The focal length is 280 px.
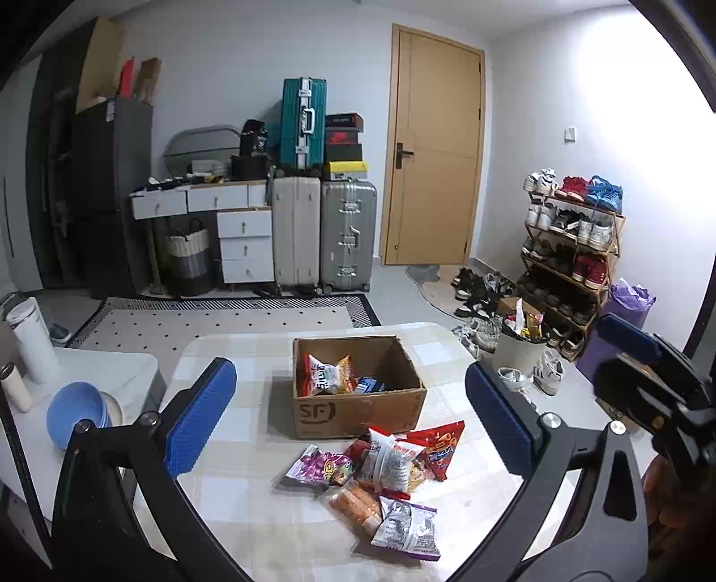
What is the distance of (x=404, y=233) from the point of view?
2.964m

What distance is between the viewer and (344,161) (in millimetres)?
2152

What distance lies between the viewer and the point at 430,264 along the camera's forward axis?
323.2cm

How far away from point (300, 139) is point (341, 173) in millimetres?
451

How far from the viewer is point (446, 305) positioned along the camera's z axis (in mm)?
2312

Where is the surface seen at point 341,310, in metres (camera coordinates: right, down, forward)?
(-0.057, 0.212, 2.161)

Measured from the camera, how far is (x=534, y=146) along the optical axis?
2.090m

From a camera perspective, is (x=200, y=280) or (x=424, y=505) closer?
(x=424, y=505)

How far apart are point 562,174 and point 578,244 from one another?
78.9cm

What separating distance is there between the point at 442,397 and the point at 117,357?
1.146 m

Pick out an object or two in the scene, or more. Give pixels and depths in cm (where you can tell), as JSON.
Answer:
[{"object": "checked bench", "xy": [233, 502], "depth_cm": 34.4}, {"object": "blue bowl", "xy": [74, 410]}, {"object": "cardboard box", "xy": [358, 414], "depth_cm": 50.1}]

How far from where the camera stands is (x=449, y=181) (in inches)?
110.75

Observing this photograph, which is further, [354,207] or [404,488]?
[354,207]

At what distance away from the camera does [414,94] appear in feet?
7.586

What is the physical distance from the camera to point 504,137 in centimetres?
252.0

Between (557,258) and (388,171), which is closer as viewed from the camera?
(557,258)

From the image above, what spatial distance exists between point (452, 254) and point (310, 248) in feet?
6.137

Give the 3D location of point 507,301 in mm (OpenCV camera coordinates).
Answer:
(1361, 159, 2085)
